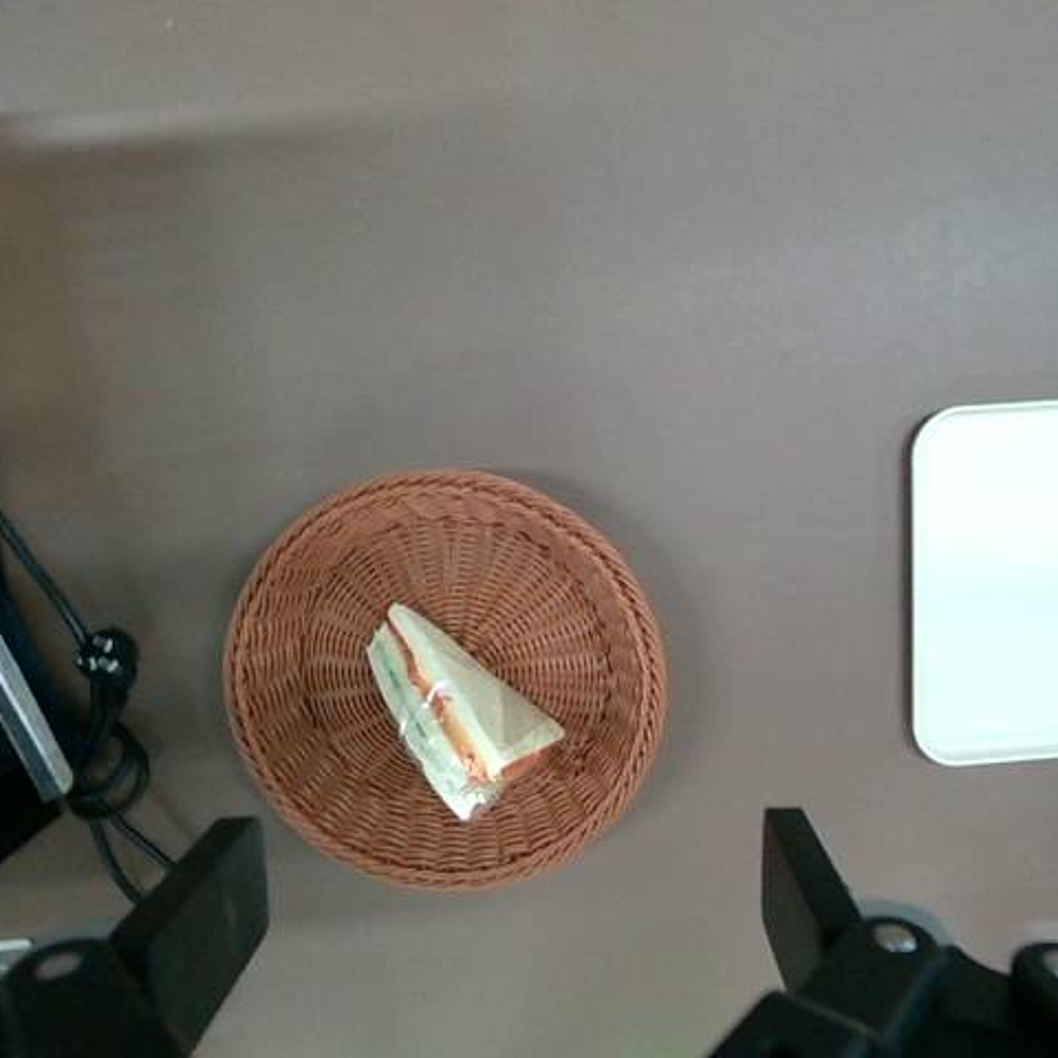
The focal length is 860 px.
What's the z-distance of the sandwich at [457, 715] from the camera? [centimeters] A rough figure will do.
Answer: 53 centimeters
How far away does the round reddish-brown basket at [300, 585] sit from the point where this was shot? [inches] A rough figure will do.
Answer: 23 inches
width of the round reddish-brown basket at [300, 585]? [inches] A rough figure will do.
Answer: 12 inches
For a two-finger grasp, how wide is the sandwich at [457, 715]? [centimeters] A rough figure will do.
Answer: 7 centimeters
